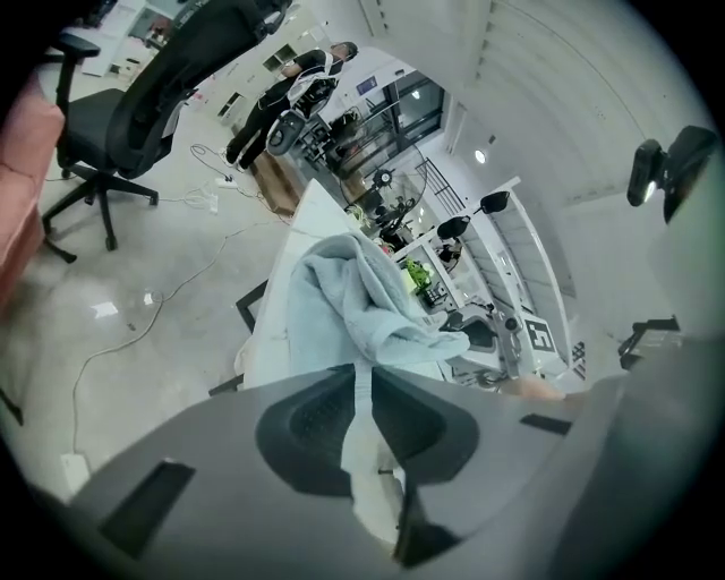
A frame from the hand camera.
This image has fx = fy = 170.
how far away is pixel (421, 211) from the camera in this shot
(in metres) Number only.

5.53

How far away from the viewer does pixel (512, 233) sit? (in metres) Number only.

1.34

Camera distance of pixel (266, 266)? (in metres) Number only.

1.15

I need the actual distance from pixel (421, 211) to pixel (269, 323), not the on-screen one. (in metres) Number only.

6.39

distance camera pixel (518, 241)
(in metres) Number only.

1.31

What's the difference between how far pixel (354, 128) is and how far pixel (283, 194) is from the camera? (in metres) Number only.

1.20

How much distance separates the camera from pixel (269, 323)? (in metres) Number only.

0.14

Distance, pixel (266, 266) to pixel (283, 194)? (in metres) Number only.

1.08

